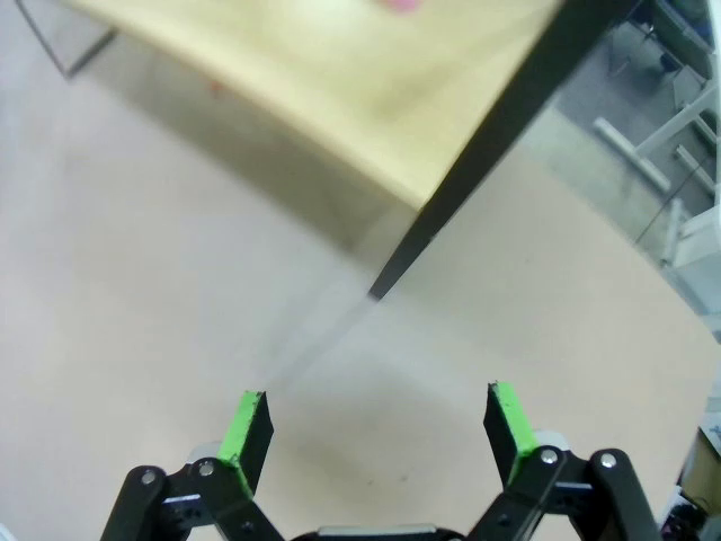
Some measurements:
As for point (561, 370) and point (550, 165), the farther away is point (550, 165).
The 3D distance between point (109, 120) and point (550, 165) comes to 137.7 cm.
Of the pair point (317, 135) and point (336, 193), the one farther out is point (336, 193).
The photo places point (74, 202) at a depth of 29.9 cm.
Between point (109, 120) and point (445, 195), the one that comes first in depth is point (445, 195).
